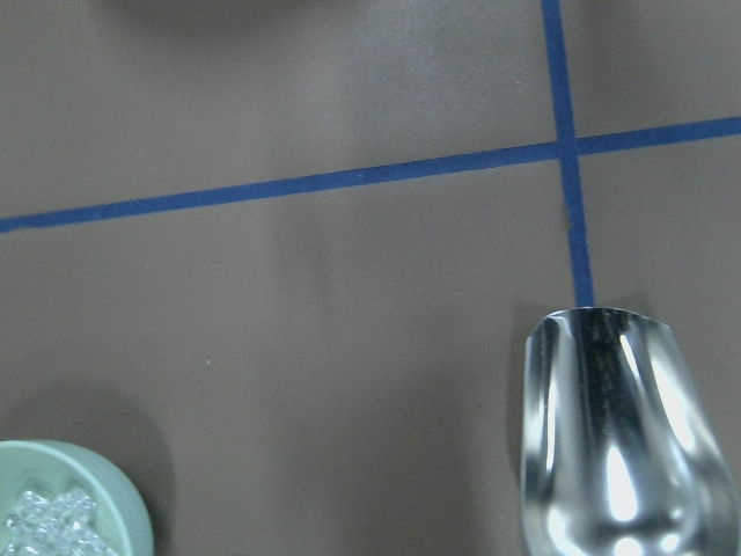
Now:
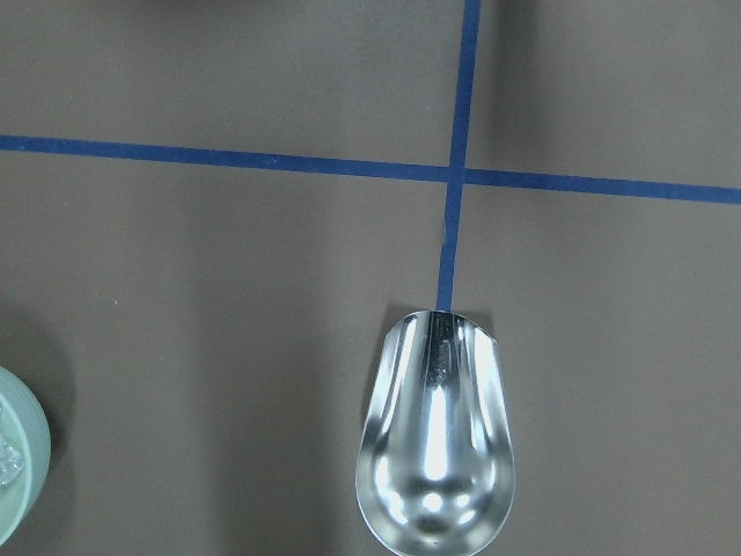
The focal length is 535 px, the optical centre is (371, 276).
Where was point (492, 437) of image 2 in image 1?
[693, 452]
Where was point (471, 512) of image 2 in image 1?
[687, 554]
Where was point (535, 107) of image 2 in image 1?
[643, 55]
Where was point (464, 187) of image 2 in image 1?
[580, 159]
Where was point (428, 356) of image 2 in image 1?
[584, 365]
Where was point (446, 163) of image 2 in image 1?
[553, 138]
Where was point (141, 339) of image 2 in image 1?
[241, 400]
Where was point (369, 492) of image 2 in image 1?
[545, 547]
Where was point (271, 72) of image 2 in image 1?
[341, 85]
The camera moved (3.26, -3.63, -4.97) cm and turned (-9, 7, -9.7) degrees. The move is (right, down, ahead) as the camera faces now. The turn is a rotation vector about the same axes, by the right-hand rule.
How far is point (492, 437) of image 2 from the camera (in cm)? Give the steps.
Match in image 1: (693, 452)
Lens distortion: small
With the camera's turn undone = (693, 452) rotated by (9, -7, 9.7) degrees = (575, 396)
Shift in x = 575 - 492 = 83 px
Pixels from centre = 575 - 371 = 204 px
Depth = (focal length × move right - pixels from centre × move ahead) / shift = (535 × 3.26 - 204 × (-4.97)) / 83 = (1744.1 - (-1013.88)) / 83 = 2757.98 / 83 = 33.2 cm
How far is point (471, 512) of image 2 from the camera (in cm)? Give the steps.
Match in image 1: (687, 554)
Lens distortion: small
With the camera's turn undone = (687, 554) rotated by (9, -7, 9.7) degrees = (549, 480)
Shift in x = 549 - 471 = 78 px
Pixels from centre = 549 - 371 = 178 px
Depth = (focal length × move right - pixels from centre × move ahead) / shift = (535 × 3.26 - 178 × (-4.97)) / 78 = (1744.1 - (-884.66)) / 78 = 2628.76 / 78 = 33.7 cm
